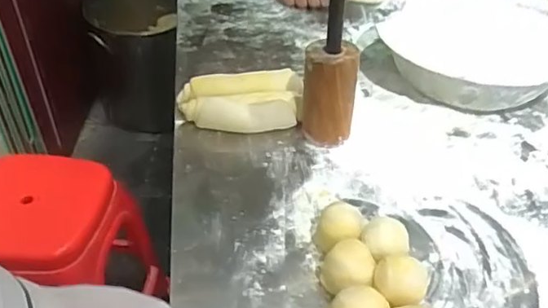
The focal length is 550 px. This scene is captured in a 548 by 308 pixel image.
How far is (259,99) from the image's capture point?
73.2 centimetres

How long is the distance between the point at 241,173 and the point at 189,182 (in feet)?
0.213

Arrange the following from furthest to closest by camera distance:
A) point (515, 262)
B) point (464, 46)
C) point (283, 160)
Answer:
point (464, 46) → point (283, 160) → point (515, 262)

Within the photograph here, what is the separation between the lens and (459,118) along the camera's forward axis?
75.8 cm

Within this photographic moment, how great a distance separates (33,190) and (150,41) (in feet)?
3.337

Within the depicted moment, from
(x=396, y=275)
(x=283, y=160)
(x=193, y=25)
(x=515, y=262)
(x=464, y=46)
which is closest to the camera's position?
(x=396, y=275)

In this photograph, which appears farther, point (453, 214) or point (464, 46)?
point (464, 46)

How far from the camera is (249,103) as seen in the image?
2.404ft

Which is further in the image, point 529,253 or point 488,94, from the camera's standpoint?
point 488,94

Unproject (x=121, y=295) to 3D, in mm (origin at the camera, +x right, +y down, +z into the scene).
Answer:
(-86, 79, 297)

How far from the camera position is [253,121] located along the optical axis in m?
0.729

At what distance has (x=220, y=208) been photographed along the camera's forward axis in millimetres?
611

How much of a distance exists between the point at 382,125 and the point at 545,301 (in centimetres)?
31.5

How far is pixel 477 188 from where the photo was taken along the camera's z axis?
25.20 inches

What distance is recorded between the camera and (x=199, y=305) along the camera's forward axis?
506 mm

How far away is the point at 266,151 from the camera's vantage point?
69.9 centimetres

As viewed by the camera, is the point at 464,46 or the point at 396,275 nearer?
the point at 396,275

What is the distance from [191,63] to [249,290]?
45.2 centimetres

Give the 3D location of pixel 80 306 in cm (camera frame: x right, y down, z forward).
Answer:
(-10.0, 7.9, 27.5)

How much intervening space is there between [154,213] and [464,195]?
4.486ft

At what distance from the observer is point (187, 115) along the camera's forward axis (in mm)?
745

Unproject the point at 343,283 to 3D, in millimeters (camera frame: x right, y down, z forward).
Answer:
(64, 119, 488)

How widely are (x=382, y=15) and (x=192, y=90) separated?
303 mm
